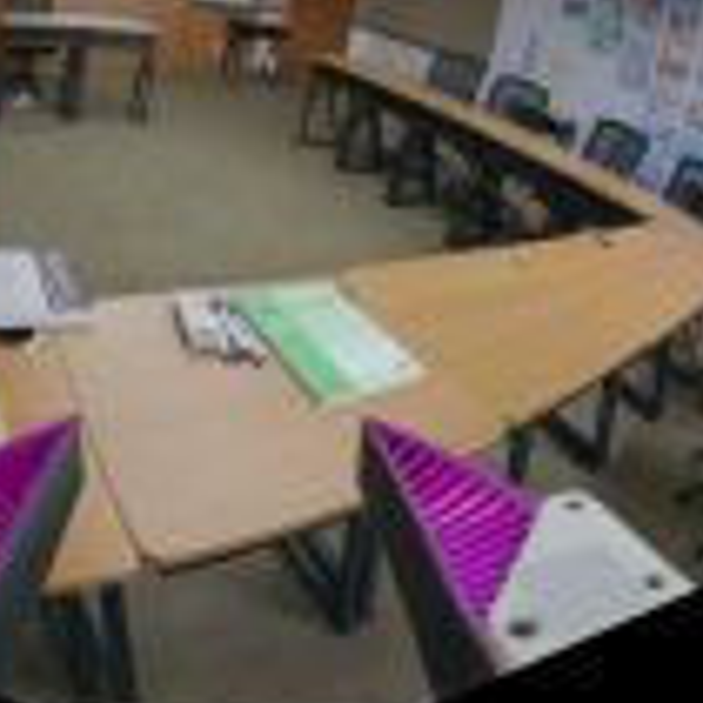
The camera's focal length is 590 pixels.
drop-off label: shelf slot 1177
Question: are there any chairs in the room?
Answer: yes, there are

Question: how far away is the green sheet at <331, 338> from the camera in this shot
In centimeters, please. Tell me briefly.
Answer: 98.8 cm or so.

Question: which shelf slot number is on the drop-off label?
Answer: the label says shelf slot 1177.

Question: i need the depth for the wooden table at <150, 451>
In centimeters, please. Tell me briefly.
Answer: Roughly 68.5 cm from the viewpoint.

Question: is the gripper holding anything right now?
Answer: no, nothing

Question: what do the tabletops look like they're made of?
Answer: wood or wood laminate

